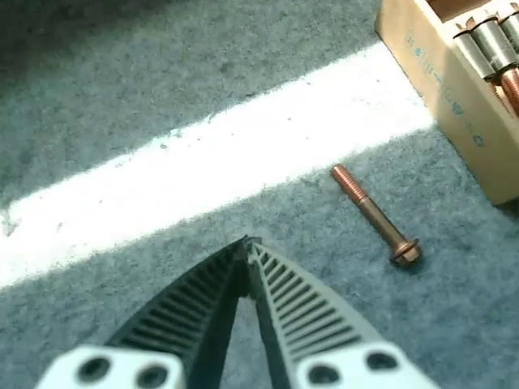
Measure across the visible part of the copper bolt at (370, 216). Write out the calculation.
Real size ~ 6.1 cm
Endpoints: (342, 188), (416, 261)
Size in pixels = sqrt((416 - 342)**2 + (261 - 188)**2) = 104 px
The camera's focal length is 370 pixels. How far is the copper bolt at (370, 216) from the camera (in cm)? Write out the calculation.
Distance = focal length * real size / size in pixels = 370 * 6.1 / 104 = 21.7 cm
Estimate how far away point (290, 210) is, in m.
0.237
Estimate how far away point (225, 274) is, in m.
0.116
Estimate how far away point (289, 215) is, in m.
0.236
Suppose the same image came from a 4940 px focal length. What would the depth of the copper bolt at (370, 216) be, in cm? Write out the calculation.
Distance = focal length * real size / size in pixels = 4940 * 6.1 / 104 = 289.8 cm
